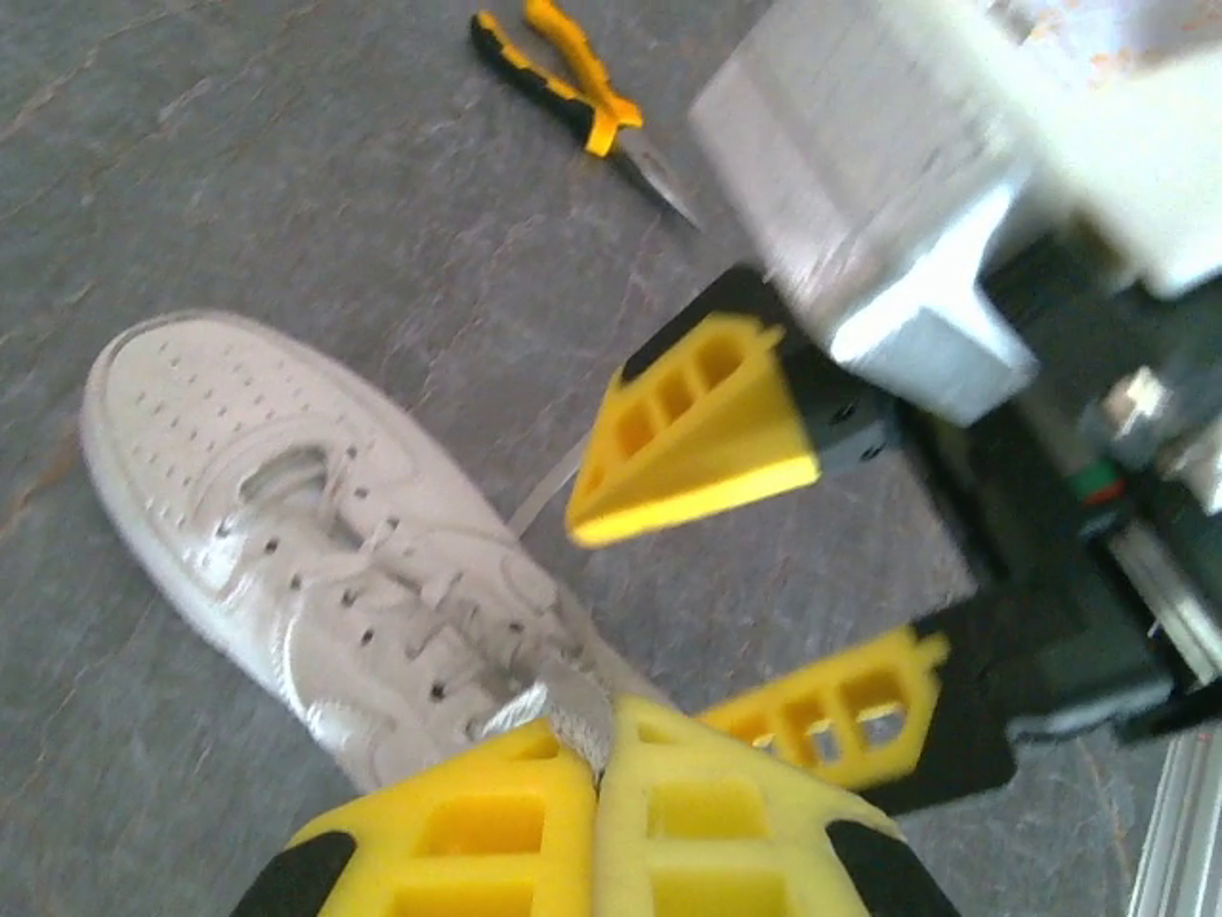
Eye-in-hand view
In reality, the shoe @ (308,526) is 3.7 in wide.
Out of the pliers @ (608,123) and the shoe @ (308,526), closest to the camera is the shoe.
The distance separating the shoe @ (308,526) and the pliers @ (608,123) is roughly 10.7 in.
